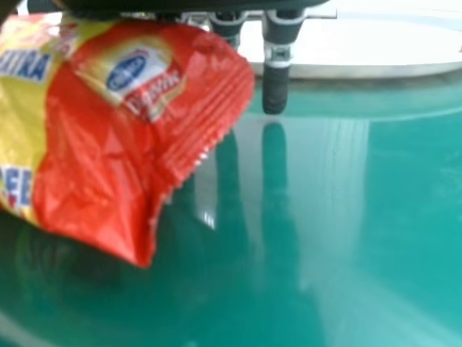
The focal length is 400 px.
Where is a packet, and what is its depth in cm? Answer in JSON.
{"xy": [78, 121], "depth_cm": 8.5}
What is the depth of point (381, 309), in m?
0.072
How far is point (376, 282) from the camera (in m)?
0.080
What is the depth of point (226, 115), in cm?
11.2
